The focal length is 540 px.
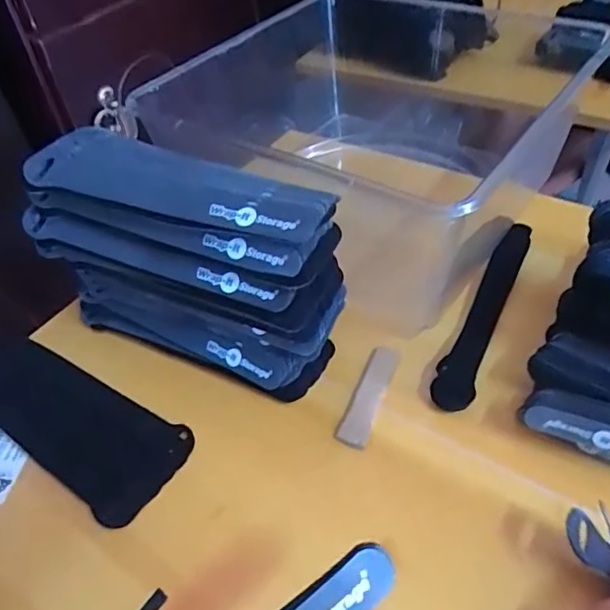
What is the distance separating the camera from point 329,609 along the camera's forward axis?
204 millimetres

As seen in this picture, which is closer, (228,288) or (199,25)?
(228,288)

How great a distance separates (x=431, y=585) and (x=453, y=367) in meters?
0.148

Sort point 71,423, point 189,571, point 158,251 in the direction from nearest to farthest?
1. point 189,571
2. point 158,251
3. point 71,423

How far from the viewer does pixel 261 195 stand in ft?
1.119

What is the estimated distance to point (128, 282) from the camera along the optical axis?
1.309ft

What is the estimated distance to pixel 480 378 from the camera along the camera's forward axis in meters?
0.396

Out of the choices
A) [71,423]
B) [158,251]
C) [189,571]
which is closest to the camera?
[189,571]

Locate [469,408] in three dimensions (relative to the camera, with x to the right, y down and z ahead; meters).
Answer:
(0.113, 0.071, 0.375)

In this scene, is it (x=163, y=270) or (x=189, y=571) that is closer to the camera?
(x=189, y=571)

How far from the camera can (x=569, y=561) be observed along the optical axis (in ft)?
1.010

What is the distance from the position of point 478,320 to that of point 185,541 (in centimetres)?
26.6

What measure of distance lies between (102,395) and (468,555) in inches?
10.87

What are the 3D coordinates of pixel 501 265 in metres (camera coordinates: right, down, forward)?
(0.169, -0.034, 0.468)

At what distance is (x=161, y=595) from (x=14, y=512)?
0.121 metres

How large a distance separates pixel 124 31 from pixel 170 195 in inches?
16.25

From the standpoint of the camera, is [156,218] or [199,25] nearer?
[156,218]

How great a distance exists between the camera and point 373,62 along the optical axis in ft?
2.446

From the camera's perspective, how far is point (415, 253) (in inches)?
19.05

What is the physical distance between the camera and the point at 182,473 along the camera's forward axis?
0.364m

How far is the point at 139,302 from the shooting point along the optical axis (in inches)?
16.65

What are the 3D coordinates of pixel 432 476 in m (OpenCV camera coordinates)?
(0.081, 0.109, 0.347)

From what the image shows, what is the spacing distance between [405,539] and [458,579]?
0.035 metres
